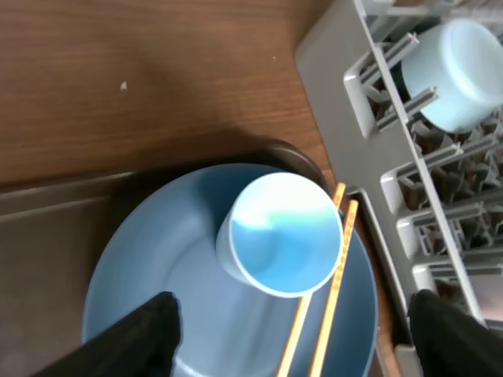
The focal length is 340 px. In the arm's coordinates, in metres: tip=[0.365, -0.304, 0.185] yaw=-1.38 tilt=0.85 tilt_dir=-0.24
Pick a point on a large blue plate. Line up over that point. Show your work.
Large blue plate: at (157, 258)
Going straight down, the gripper lands at: (185, 296)
Gap right in the image ≈ -0.023 m
Gap up in the image ≈ 0.026 m
Image right, in the arm's axes = (cos(yaw), sin(yaw)) = (cos(-1.38), sin(-1.38)) = (0.190, -0.982)
Image up, in the arm's axes = (-sin(yaw), cos(yaw)) = (0.982, 0.190)
Move = gap right × image right + gap up × image up = -0.023 × (0.190, -0.982) + 0.026 × (0.982, 0.190) = (0.021, 0.028) m
Goal = tip + move = (0.365, -0.304) + (0.021, 0.028) = (0.386, -0.276) m
Length of the move = √(0.021² + 0.028²) = 0.035 m
Lined up before moving (within 0.02 m)? 0.035 ≥ 0.02, so no
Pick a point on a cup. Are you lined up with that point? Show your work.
Cup: at (458, 62)
Going straight down, the gripper lands at: (185, 296)
Gap right in the image ≈ 0.208 m
Gap up in the image ≈ 0.207 m
Image right, in the arm's axes = (cos(yaw), sin(yaw)) = (cos(-1.38), sin(-1.38)) = (0.190, -0.982)
Image up, in the arm's axes = (-sin(yaw), cos(yaw)) = (0.982, 0.190)
Move = gap right × image right + gap up × image up = 0.208 × (0.190, -0.982) + 0.207 × (0.982, 0.190) = (0.243, -0.165) m
Goal = tip + move = (0.365, -0.304) + (0.243, -0.165) = (0.608, -0.469) m
Length of the move = √(0.243² + (-0.165)²) = 0.294 m
Lined up (within 0.02 m)? 0.294 ≥ 0.02, so no
